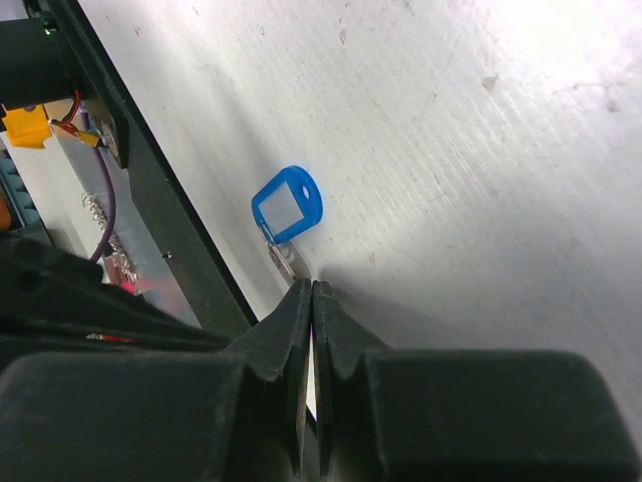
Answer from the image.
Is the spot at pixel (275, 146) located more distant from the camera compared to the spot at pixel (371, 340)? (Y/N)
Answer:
Y
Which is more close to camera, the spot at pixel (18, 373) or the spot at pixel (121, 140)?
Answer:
spot at pixel (18, 373)
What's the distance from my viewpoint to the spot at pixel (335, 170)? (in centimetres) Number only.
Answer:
11.9
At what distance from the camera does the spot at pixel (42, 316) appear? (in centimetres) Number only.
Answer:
13.5
